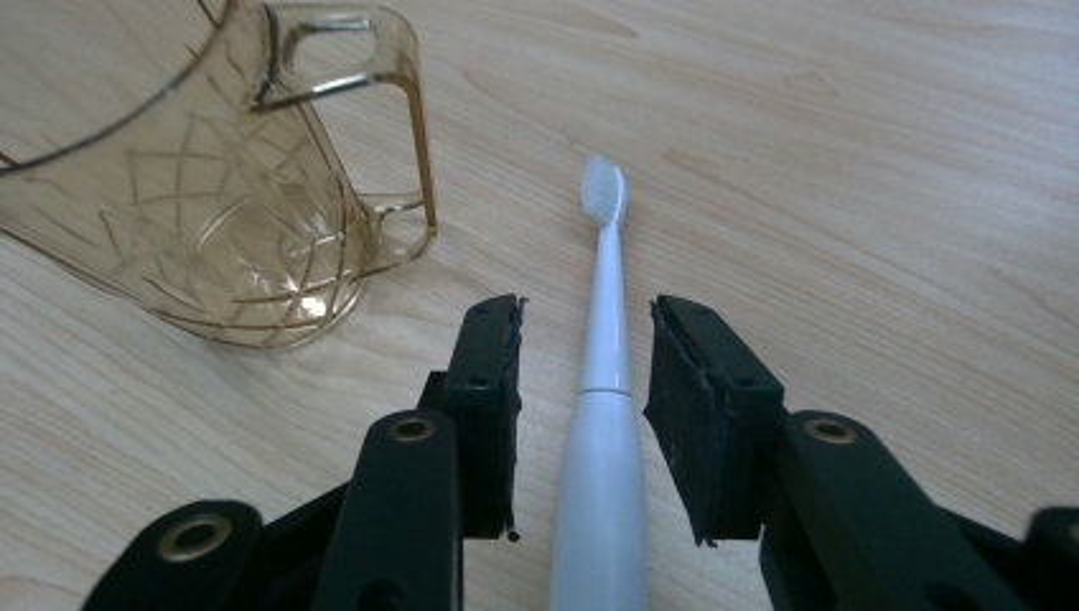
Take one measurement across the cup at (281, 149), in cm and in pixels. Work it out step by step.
Actual size ≈ 9.9 cm
Endpoints: (105, 290), (416, 43)
Size in pixels = √((416 − 105)² + (290 − 43)²) = 397 px
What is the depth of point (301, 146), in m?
0.137
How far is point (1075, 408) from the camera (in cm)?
16.5
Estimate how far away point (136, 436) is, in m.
0.174
